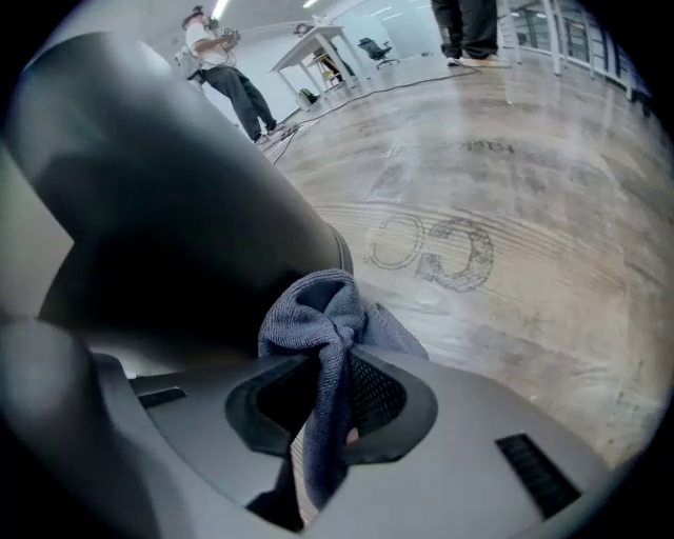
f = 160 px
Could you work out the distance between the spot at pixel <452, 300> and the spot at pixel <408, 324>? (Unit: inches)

1.5 inches.

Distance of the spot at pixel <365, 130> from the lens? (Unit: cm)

30.7 centimeters.

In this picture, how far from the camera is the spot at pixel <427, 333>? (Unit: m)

0.101 meters.

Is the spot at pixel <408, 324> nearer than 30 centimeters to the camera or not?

Yes.

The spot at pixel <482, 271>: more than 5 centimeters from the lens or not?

Yes.

